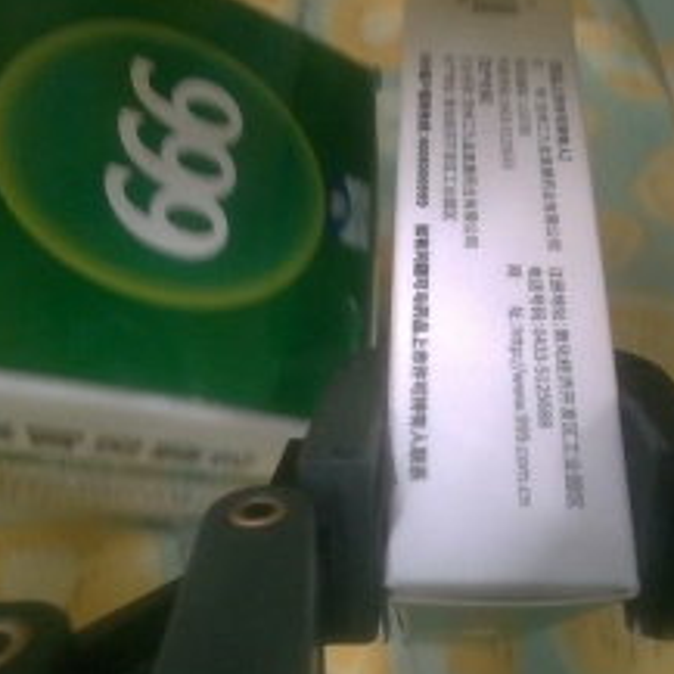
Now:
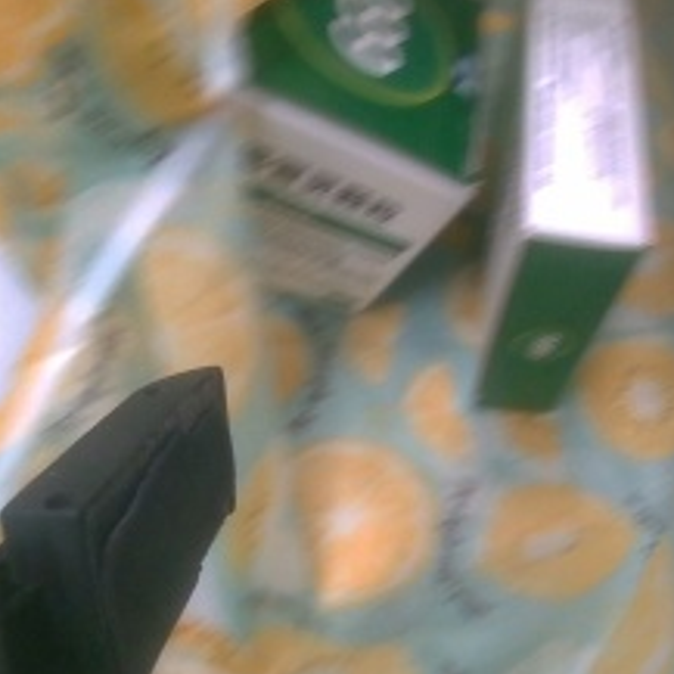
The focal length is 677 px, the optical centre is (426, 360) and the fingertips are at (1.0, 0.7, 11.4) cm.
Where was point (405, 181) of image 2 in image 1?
[243, 430]
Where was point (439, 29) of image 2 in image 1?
[296, 145]
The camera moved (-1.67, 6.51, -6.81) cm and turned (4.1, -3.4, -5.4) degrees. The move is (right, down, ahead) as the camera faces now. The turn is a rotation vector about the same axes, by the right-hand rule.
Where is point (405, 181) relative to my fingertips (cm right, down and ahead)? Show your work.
Same point in image 1: (243, 430)
Lens distortion: small
With the camera's turn undone = (243, 430) rotated by (-4.1, 3.4, 5.4) degrees = (276, 462)
Shift in y = 462 - 181 = 281 px
Pixels from centre = 462 - 360 = 102 px
Depth = (focal length * move down - pixels from centre * move ahead) / shift = (677 * 6.51 - 102 * (-6.81)) / 281 = (4407.27 - (-694.62)) / 281 = 5101.89 / 281 = 18.2 cm
Right of the camera = (x - centre x) * depth / focal length = (405 - 426) * 18.2 / 677 = -0.6 cm
Down from the camera = (y - centre y) * depth / focal length = (181 - 360) * 18.2 / 677 = -4.8 cm
From the fingertips = (right, down, depth) - fingertips = (-0.6, -4.8, 18.2) - (1.0, 0.7, 11.4) = (-1.6, -5.5, 6.8) cm
Would closing now pinch that exact spot? no
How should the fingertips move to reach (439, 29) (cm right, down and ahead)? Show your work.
Same point in image 1: (296, 145)
Lens distortion: small
With the camera's turn undone = (296, 145) rotated by (-4.1, 3.4, 5.4) degrees = (357, 190)
Shift in y = 190 - 29 = 161 px
Pixels from centre = 190 - 360 = -170 px
Depth = (focal length * move down - pixels from centre * move ahead) / shift = (677 * 6.51 - (-170) * (-6.81)) / 161 = (4407.27 - 1157.7) / 161 = 3249.57 / 161 = 20.2 cm
Right of the camera = (x - centre x) * depth / focal length = (439 - 426) * 20.2 / 677 = 0.4 cm
Down from the camera = (y - centre y) * depth / focal length = (29 - 360) * 20.2 / 677 = -9.9 cm
From the fingertips = (right, down, depth) - fingertips = (0.4, -9.9, 20.2) - (1.0, 0.7, 11.4) = (-0.6, -10.6, 8.8) cm
Would closing now pinch that exact spot? no
